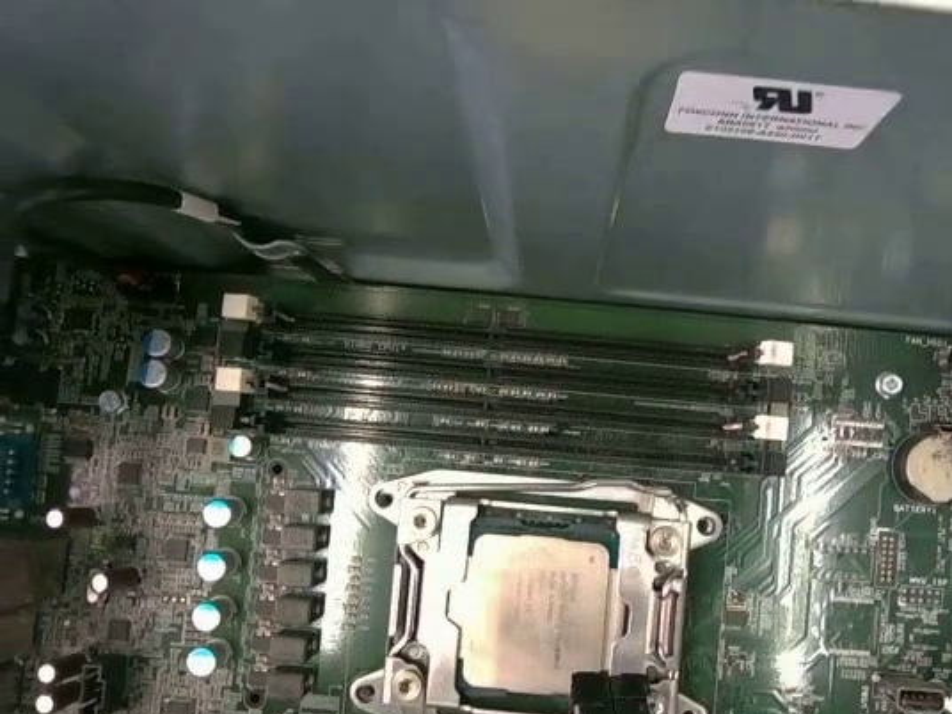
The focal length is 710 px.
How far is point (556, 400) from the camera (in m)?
0.21
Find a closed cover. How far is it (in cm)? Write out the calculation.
Pixel: (674, 613)
Endpoints: (393, 602), (682, 619)
Span in pixels = sqrt((682 - 393)^2 + (619 - 602)^2) = 289 px
Physical span: about 8.1 cm
Depth = focal length * physical span / span in pixels = 710 * 8.1 / 289 = 19.9 cm
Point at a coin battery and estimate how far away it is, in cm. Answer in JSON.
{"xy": [933, 466], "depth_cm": 20.3}
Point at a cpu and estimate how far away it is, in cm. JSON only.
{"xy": [535, 602], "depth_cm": 19.6}
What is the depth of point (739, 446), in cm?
20.0
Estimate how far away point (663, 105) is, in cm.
10.2
